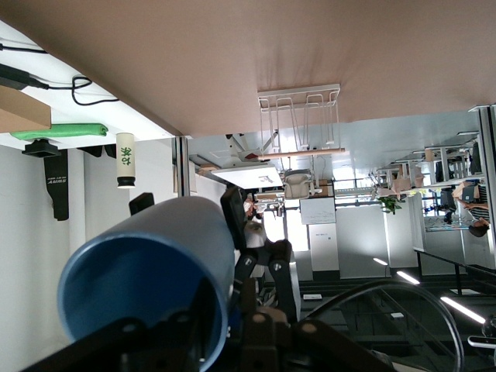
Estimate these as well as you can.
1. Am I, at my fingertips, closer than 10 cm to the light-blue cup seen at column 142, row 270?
yes
